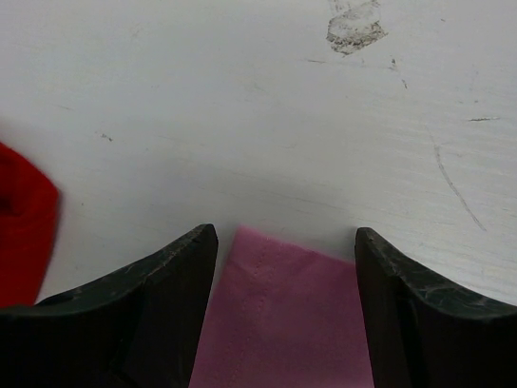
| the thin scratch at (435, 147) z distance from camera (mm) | 159 |
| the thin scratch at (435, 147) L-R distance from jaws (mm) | right: 64 |
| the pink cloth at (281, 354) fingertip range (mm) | 46 |
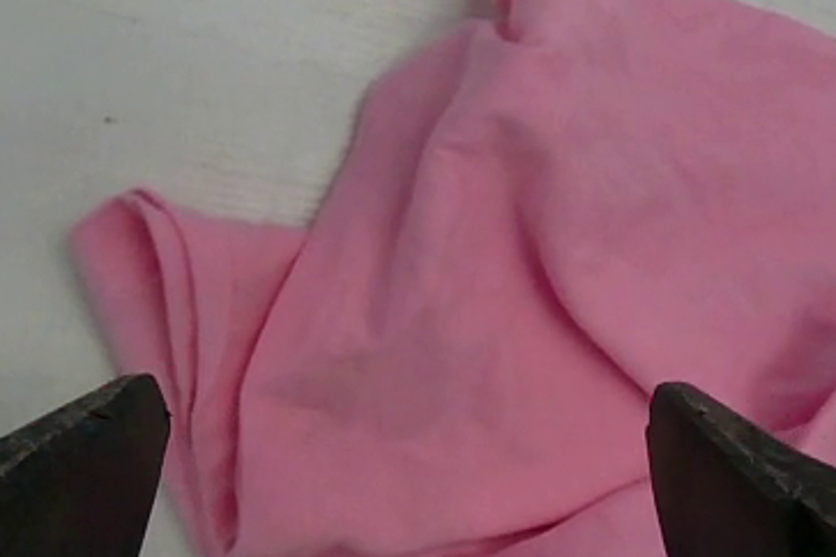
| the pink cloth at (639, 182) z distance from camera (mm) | 290 |
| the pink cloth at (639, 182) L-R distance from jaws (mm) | right: 70 |
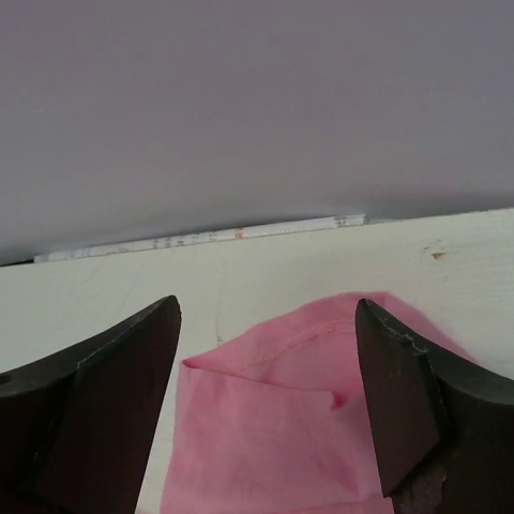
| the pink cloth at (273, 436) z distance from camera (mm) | 215 |
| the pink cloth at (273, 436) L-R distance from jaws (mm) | right: 1 |
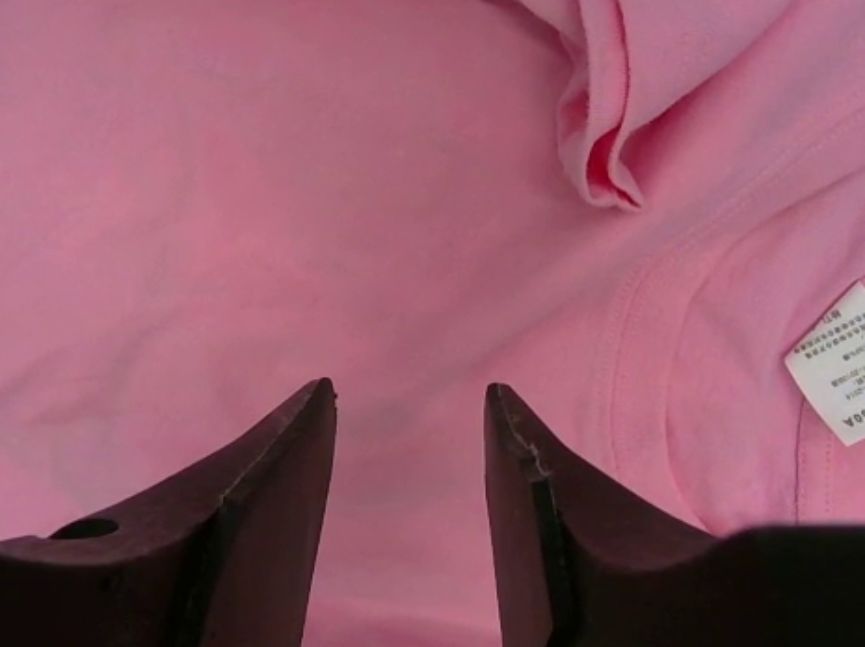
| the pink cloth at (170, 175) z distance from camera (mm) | 234 |
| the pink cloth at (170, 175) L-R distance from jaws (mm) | left: 81 |
